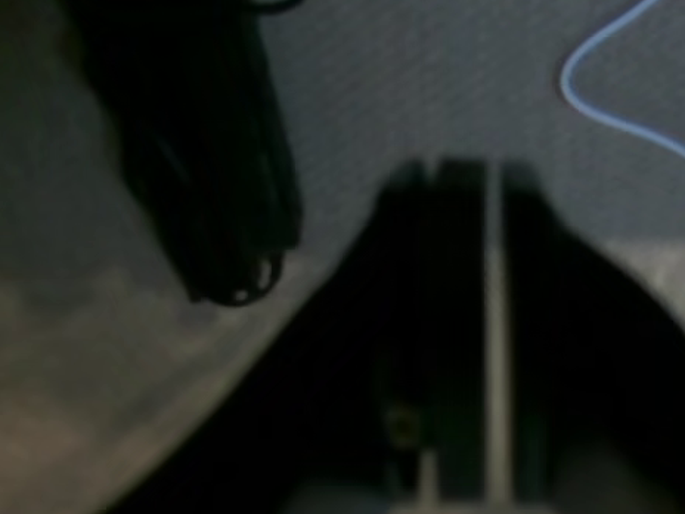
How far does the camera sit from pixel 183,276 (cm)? 71.5
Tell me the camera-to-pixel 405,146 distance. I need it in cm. 63.9
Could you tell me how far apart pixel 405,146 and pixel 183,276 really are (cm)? 22.1
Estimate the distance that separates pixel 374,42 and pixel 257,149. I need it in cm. 12.0
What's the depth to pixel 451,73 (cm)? 60.0
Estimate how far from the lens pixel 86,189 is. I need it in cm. 68.2
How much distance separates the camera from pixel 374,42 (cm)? 58.7
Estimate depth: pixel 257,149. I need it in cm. 63.0
